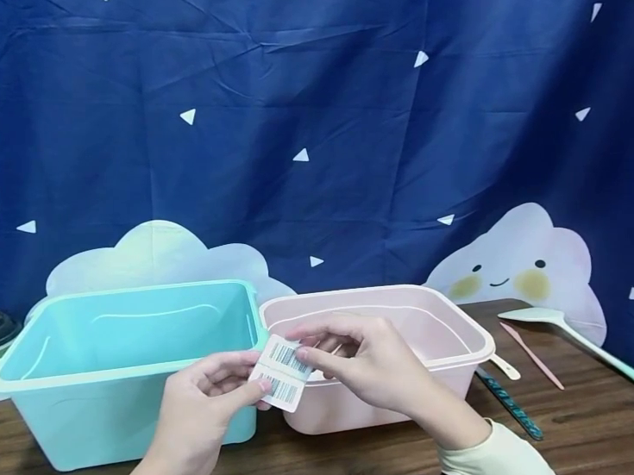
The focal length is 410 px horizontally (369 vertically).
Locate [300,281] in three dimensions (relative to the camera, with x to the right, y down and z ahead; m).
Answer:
(-0.030, 0.089, 0.735)

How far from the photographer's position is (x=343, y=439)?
514mm

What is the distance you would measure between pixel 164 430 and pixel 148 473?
0.033m

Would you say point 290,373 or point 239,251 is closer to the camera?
point 290,373

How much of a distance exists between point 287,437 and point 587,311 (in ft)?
1.848

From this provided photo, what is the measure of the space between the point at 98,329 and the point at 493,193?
0.652 metres

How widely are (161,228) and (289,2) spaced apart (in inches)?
14.83

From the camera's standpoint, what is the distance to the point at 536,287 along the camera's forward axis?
835 mm

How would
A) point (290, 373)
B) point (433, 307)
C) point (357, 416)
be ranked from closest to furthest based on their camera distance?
point (290, 373) → point (357, 416) → point (433, 307)

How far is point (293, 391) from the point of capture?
0.363 meters

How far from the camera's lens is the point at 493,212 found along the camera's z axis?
2.368 feet

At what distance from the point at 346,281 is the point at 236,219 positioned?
23.2 centimetres

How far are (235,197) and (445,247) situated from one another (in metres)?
0.369

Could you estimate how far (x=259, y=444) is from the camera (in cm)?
50.4

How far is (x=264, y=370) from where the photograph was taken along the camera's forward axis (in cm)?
36.3

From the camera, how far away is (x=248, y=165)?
0.619 meters

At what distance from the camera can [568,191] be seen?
0.721 metres

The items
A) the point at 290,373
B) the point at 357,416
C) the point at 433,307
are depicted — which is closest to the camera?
the point at 290,373

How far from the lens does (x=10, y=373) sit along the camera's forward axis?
0.427 m

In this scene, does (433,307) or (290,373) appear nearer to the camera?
(290,373)

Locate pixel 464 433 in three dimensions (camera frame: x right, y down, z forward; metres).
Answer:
(0.113, 0.167, 0.312)

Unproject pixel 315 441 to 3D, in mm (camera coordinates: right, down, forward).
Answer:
(-3, 290, 510)
